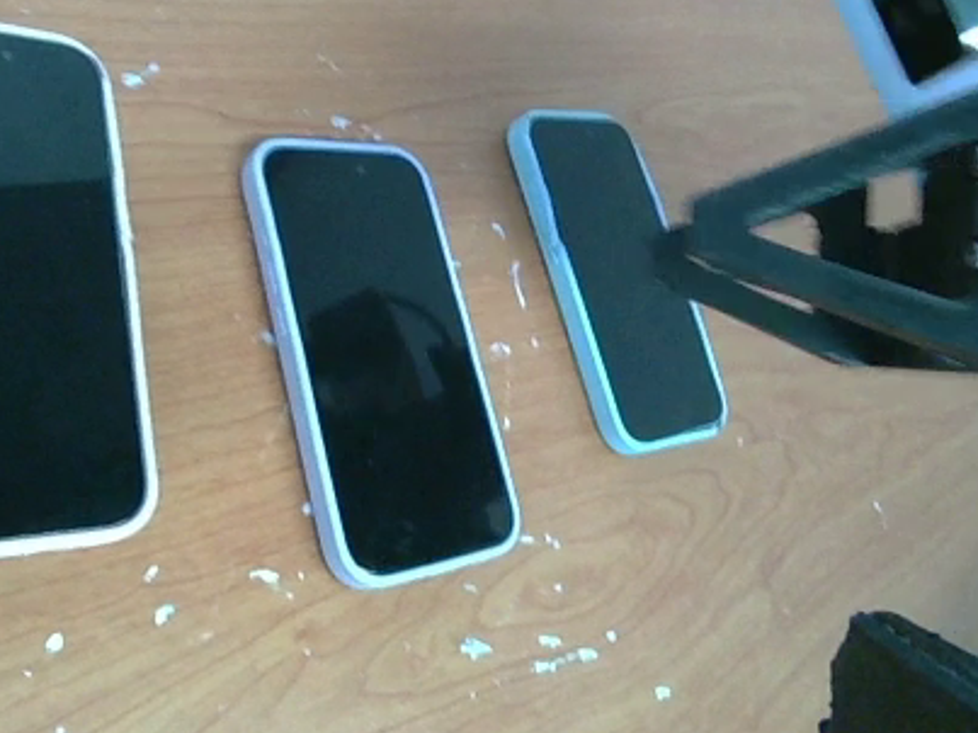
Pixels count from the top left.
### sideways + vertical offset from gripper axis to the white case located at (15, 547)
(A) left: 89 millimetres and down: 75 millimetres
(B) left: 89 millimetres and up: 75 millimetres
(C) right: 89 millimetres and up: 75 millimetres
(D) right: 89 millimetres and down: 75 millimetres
A

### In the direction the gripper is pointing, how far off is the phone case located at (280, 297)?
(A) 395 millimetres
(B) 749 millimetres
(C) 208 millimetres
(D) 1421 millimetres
C

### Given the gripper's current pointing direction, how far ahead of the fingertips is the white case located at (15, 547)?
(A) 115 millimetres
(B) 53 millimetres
A

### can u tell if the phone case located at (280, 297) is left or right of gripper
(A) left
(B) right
A

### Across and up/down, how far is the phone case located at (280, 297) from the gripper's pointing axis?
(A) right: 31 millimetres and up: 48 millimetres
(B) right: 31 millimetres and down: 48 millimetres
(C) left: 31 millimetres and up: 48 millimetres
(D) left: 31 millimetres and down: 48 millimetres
D

